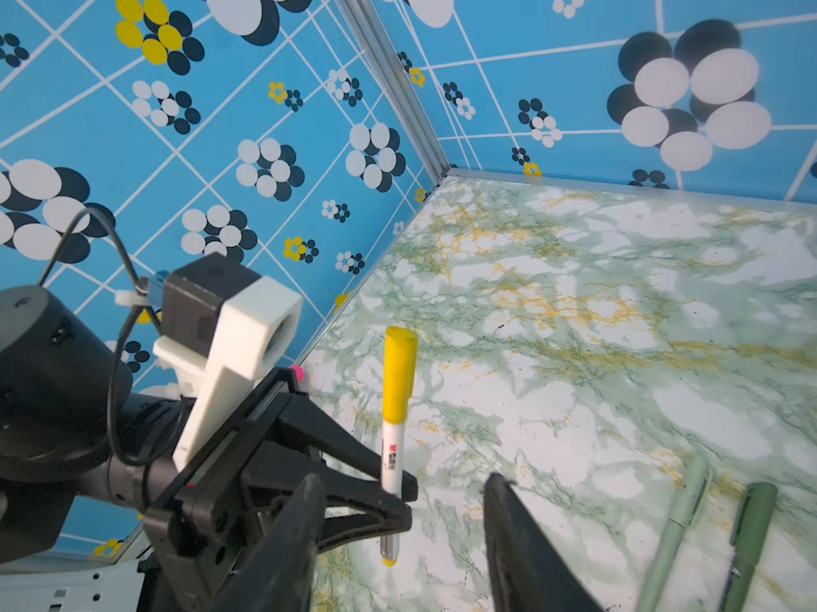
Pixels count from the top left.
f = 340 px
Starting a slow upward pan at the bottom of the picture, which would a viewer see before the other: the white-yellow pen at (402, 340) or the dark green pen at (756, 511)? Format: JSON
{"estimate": "the dark green pen"}
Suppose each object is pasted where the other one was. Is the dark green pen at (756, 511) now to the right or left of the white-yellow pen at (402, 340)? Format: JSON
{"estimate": "left"}
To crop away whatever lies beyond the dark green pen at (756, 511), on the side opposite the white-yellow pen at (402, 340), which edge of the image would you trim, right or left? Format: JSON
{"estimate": "right"}
